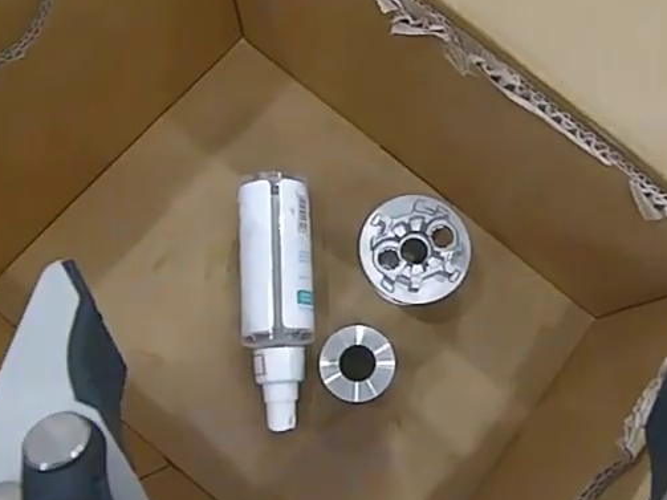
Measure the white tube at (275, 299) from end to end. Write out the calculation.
Physical size ~ 13.9 cm
Edges: (274, 172), (278, 431)
Size in the image = sqrt((278 - 274)**2 + (431 - 172)**2) = 259 px
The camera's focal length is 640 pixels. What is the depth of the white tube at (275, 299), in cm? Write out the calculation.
Distance = focal length * physical size / size in the image = 640 * 13.9 / 259 = 34.3 cm
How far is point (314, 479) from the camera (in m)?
0.352
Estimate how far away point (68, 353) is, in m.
0.094
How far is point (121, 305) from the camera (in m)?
0.365
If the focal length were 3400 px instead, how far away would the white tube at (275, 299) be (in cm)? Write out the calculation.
Distance = focal length * physical size / size in the image = 3400 * 13.9 / 259 = 182.5 cm
